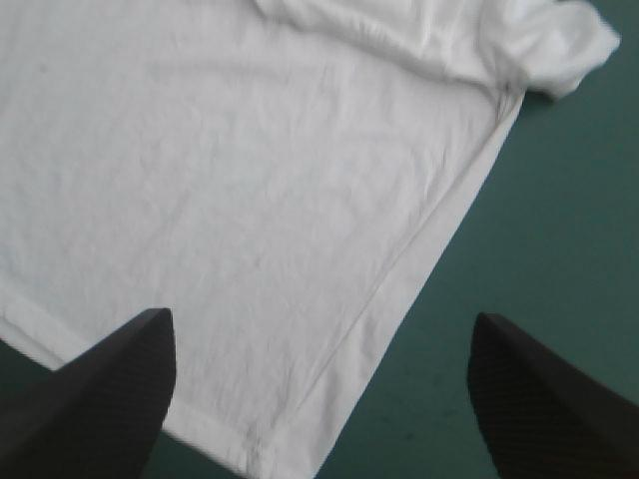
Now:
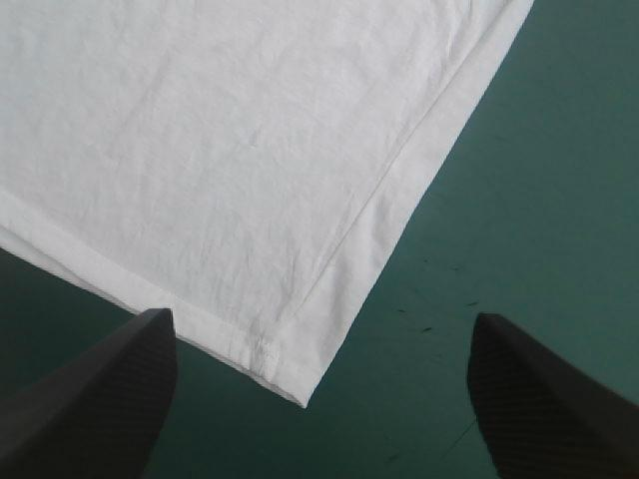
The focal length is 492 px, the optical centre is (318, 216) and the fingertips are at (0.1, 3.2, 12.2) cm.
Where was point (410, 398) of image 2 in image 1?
out of view
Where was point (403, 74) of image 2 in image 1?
[388, 212]
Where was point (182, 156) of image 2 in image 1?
[193, 276]
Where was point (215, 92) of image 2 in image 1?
[225, 222]
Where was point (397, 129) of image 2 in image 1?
[383, 257]
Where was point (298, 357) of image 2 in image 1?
[291, 462]
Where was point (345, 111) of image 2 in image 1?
[338, 241]
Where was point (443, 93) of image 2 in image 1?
[422, 229]
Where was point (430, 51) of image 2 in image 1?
[410, 194]
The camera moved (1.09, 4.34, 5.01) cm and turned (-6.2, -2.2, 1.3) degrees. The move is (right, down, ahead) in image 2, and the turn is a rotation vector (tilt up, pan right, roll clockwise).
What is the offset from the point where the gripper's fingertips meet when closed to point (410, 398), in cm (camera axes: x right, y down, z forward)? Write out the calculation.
Same point in image 1: out of view, so can't triangulate
Estimated depth ≈ 30.5 cm
Right of the camera = (x − centre x) × depth / focal length = (410 − 318) × 30.5 / 492 = 5.7 cm
Down from the camera = (y − centre y) × depth / focal length = (398 − 216) × 30.5 / 492 = 11.3 cm
Offset = (right, down, depth) − fingertips = (5.7, 11.3, 30.5) − (0.1, 3.2, 12.2) = (5.6, 8.1, 18.3) cm
Would the fingertips close on that exact spot? no
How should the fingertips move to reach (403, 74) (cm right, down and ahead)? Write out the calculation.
Same point in image 1: (388, 212)
Lens distortion: small
Without the rotation = (388, 212) rotated by (6.2, 2.2, -1.3) degrees = (407, 156)
Disparity in y = 156 − 74 = 82 px
Pixels from centre = 156 − 216 = -60 px
Depth = (focal length × move down − pixels from centre × move ahead) / disparity = (492 × 4.34 − (-60) × 5.01) / 82 = (2135.28 − (-300.6)) / 82 = 2435.88 / 82 = 29.7 cm
Right of the camera = (x − centre x) × depth / focal length = (403 − 318) × 29.7 / 492 = 5.1 cm
Down from the camera = (y − centre y) × depth / focal length = (74 − 216) × 29.7 / 492 = -8.6 cm
Offset = (right, down, depth) − fingertips = (5.1, -8.6, 29.7) − (0.1, 3.2, 12.2) = (5.0, -11.8, 17.5) cm
Would the fingertips close on that exact spot? no
